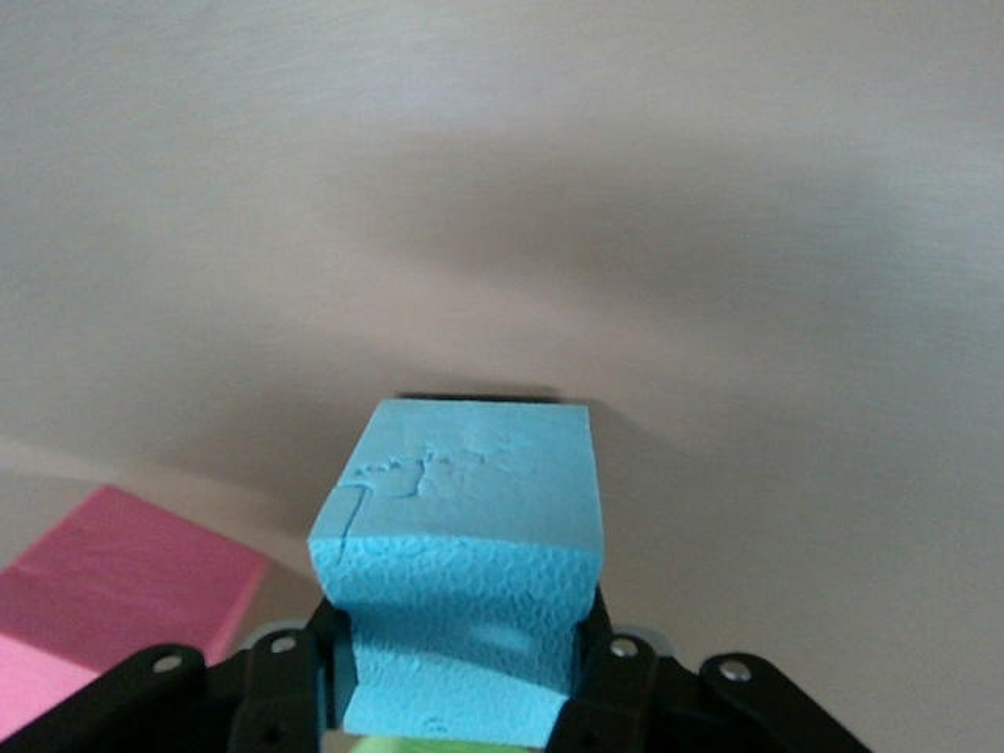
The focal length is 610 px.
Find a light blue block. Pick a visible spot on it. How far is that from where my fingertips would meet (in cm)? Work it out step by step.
Where the fingertips would meet: pixel (468, 613), depth ≈ 16.4 cm
Light blue block: pixel (455, 542), depth ≈ 12.0 cm
Forward = object depth - fingertip depth = 12.0 - 16.4 = -4.4 cm
Right of the fingertips ≈ 0.0 cm
Down from the fingertips ≈ -3.1 cm
Straight-line distance = sqrt(forward^2 + right^2 + down^2) = sqrt((-4.4)^2 + 0.0^2 + (-3.1)^2) = 5.4 cm
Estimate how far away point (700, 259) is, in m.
0.166
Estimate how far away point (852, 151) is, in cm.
15.4
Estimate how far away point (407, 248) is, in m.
0.169
